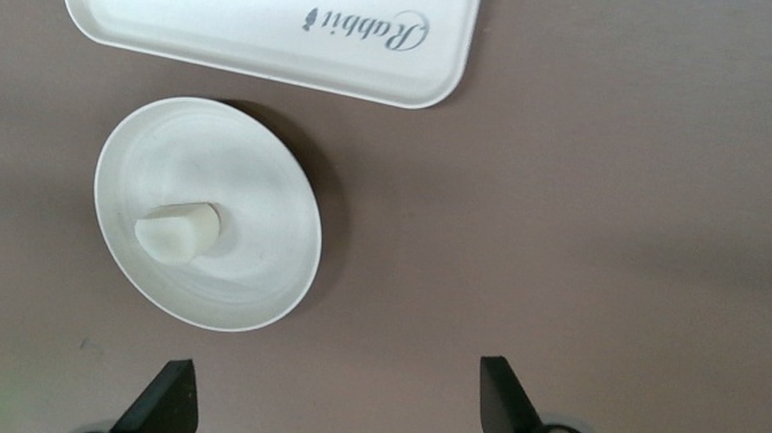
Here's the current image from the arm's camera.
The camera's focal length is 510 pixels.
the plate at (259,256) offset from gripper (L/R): left 8.0 centimeters
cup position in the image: no cup visible
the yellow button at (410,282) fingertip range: yellow button not found
